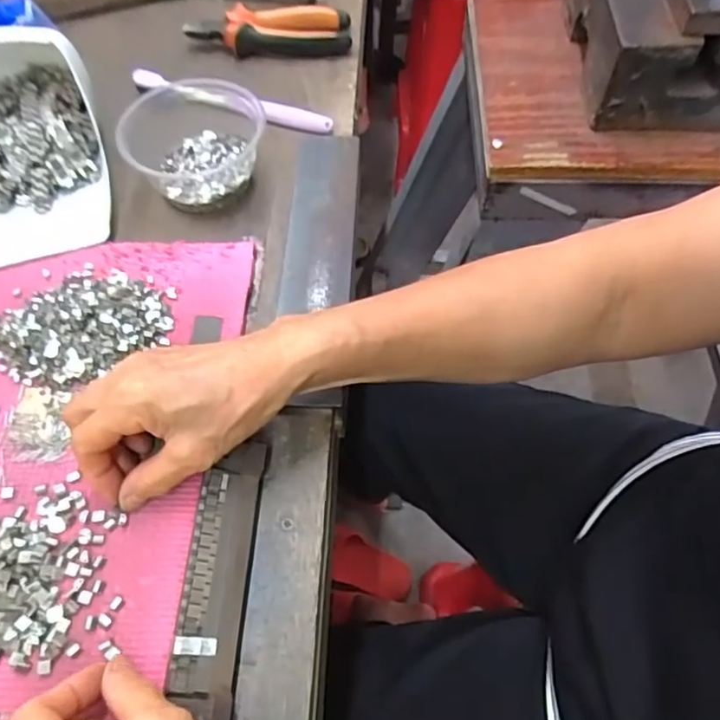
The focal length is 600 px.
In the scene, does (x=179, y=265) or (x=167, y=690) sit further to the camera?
(x=179, y=265)

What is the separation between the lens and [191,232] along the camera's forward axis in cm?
46.3

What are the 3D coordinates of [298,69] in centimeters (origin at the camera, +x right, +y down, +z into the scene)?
(-5.7, -26.5, 55.6)

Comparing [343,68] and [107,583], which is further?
[343,68]

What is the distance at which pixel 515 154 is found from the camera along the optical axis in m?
0.549

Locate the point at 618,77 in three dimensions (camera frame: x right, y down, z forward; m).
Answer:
(0.214, -0.234, 0.519)

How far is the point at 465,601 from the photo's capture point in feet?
2.650

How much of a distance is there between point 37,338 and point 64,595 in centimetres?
16.5

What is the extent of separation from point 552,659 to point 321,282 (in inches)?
12.77

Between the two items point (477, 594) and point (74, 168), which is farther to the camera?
point (477, 594)

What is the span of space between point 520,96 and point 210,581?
51.3 cm

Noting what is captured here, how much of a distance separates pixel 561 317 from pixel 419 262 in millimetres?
796

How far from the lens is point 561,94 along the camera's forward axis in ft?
1.919

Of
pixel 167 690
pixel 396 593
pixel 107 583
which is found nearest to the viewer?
pixel 167 690

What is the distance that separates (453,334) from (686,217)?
136 millimetres

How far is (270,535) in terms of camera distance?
33.8cm

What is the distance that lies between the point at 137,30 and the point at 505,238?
0.431m

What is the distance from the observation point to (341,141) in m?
0.495

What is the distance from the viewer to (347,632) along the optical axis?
529mm

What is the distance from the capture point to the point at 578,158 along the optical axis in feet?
1.772

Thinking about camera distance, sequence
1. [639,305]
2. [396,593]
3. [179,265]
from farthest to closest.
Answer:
[396,593] > [179,265] > [639,305]

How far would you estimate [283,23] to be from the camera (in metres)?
0.564

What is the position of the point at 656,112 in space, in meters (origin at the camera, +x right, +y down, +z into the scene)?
(0.256, -0.214, 0.541)
